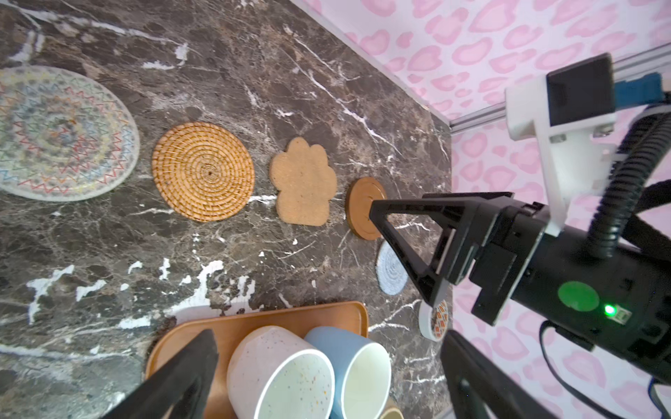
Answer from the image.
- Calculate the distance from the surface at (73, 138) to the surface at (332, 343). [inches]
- 12.7 in
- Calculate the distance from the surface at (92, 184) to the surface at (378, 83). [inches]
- 18.9 in
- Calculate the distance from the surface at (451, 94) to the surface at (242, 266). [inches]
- 25.4 in
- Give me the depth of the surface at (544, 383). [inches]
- 21.4 in
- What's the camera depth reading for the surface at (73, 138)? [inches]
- 8.0 in
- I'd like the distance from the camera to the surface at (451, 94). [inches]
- 24.4 in
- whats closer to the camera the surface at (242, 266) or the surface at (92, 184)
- the surface at (92, 184)
